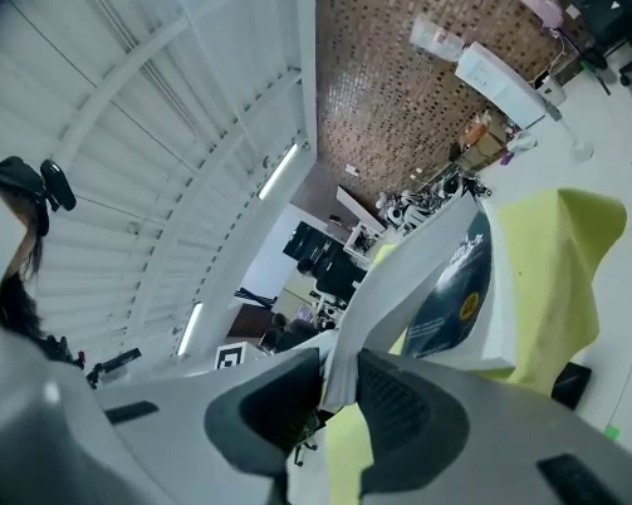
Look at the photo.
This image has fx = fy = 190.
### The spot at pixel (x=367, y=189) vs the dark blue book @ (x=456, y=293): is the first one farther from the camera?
yes

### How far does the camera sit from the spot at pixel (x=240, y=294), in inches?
Its depth is about 259.7 inches.

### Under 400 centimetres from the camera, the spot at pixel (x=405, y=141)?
yes

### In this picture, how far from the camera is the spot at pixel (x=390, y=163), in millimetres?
Close to 3234 millimetres.

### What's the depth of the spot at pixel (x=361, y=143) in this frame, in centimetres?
Roughly 322.4 centimetres from the viewpoint.

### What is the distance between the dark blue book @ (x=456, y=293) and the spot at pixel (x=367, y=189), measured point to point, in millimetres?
Looks like 4729 millimetres.

